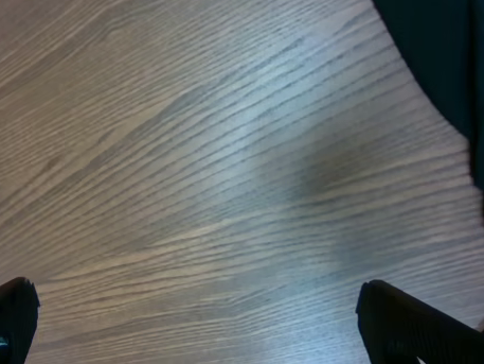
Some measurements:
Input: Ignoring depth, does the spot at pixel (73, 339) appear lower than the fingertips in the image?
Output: Yes.
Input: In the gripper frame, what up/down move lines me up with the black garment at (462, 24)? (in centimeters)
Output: Move the gripper 6.6 cm up.
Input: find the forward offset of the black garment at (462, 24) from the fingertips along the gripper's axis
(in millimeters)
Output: About 184 mm.
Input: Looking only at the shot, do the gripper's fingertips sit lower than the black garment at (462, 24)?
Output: Yes.
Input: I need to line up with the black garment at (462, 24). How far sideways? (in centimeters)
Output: It comes to 18.1 cm to the right.
